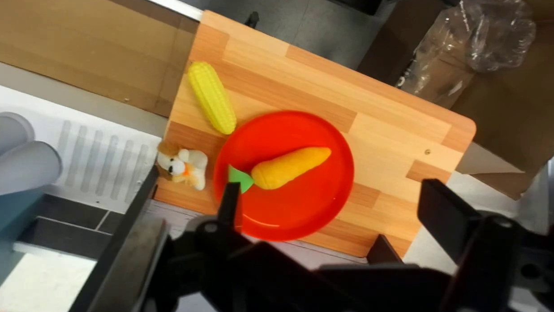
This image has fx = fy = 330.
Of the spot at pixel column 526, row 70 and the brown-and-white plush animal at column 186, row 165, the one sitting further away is the spot at pixel column 526, row 70.
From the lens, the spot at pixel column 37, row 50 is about 438mm away.
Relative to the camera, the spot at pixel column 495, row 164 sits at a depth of 769mm.
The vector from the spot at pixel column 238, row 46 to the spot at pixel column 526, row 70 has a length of 885mm.
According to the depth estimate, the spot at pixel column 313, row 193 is 455mm from the camera.
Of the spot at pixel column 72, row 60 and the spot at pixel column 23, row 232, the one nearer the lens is the spot at pixel column 23, row 232.
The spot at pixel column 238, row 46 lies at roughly 392mm from the camera.
